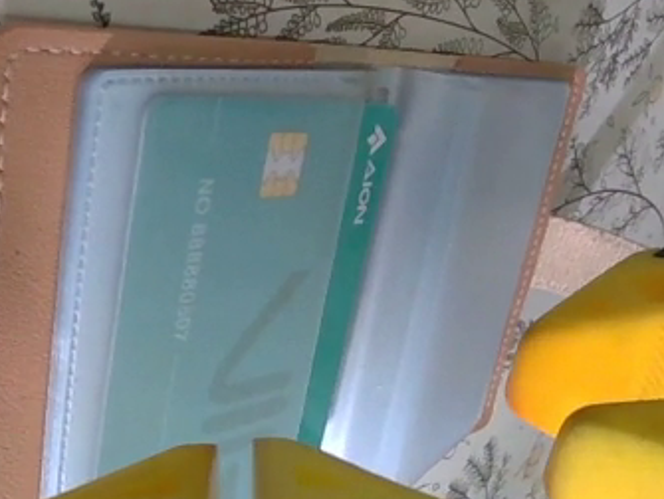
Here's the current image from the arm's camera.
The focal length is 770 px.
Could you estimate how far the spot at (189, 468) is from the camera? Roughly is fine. Approximately 8cm
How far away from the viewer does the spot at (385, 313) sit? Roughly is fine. Approximately 17cm
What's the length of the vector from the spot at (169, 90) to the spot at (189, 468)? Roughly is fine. Approximately 5cm
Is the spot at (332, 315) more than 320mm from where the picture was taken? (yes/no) No
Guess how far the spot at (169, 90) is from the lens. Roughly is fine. Approximately 10cm
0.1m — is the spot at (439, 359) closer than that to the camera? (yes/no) No
